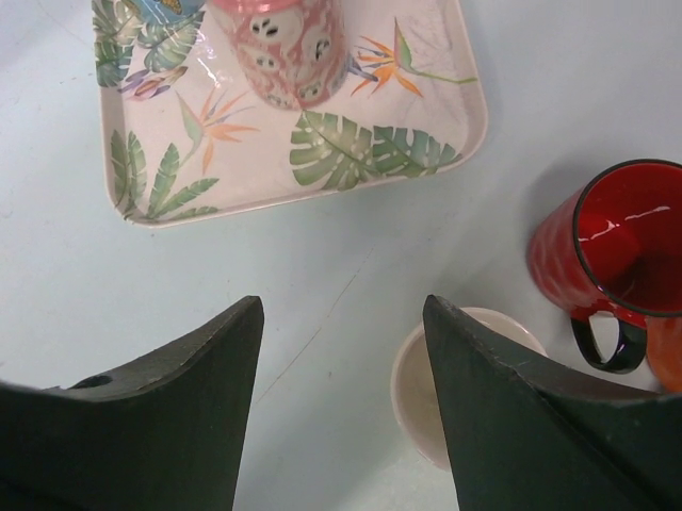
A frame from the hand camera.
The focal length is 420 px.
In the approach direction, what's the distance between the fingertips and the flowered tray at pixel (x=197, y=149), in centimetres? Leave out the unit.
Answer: 20.6
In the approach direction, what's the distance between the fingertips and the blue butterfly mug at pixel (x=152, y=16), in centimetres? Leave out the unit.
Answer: 31.9
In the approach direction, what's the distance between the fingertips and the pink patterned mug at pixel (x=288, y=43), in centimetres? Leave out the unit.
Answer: 19.7
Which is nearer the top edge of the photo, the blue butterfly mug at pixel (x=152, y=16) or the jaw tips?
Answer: the blue butterfly mug at pixel (x=152, y=16)
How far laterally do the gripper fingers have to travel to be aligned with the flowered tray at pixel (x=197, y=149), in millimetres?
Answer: 122 to the left
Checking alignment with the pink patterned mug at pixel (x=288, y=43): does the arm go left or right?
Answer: left
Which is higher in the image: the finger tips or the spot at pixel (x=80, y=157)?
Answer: the spot at pixel (x=80, y=157)
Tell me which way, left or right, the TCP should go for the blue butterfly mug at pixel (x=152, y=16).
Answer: left
